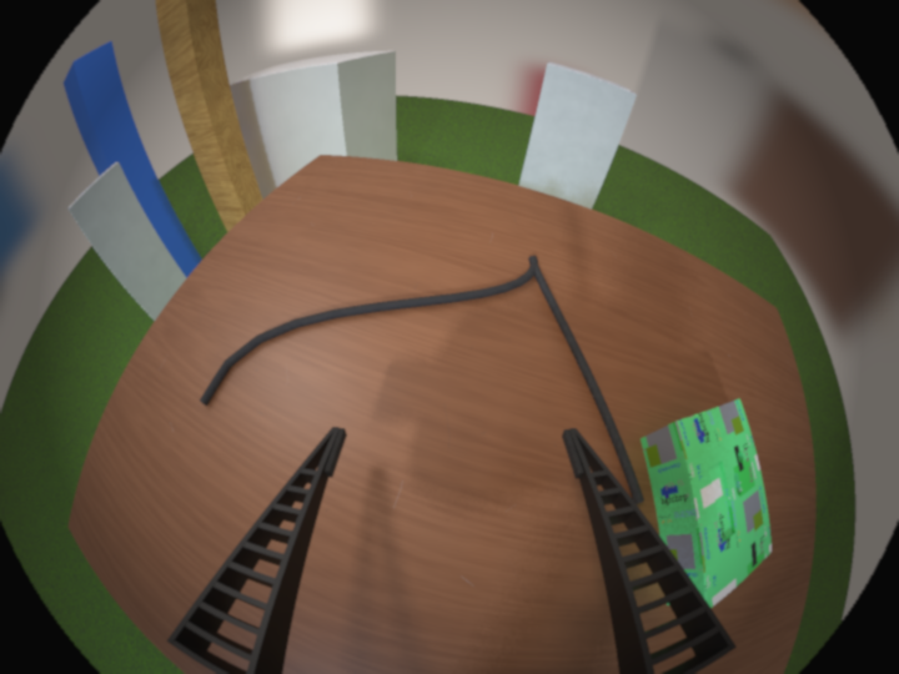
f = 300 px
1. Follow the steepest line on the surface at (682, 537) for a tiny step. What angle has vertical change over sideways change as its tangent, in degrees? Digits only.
90
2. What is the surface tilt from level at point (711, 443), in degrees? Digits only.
0
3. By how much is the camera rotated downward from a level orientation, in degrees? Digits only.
58
